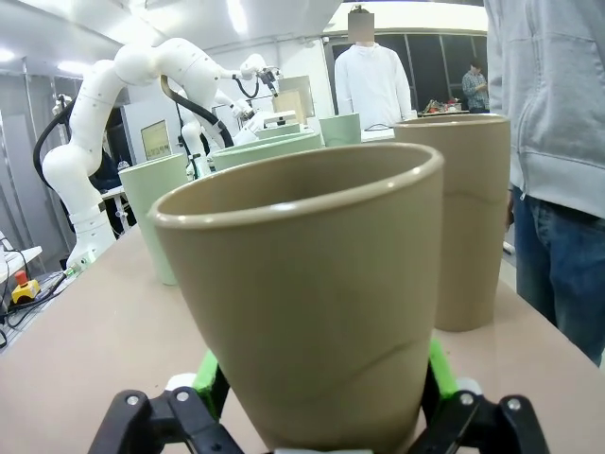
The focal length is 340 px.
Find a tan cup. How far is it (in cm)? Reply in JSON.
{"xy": [303, 254], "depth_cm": 6.1}
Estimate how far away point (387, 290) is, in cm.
6.7
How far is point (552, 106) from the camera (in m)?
0.342
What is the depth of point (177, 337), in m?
0.322
